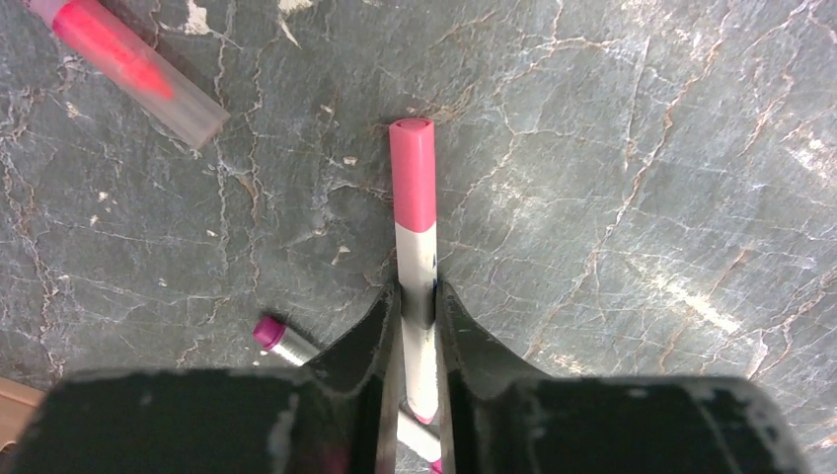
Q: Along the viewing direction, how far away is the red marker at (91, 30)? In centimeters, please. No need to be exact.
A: 10
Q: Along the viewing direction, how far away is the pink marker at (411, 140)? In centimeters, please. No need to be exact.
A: 11
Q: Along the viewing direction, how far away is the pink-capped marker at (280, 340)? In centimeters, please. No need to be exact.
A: 16
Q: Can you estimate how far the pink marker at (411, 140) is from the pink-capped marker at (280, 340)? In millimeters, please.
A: 93
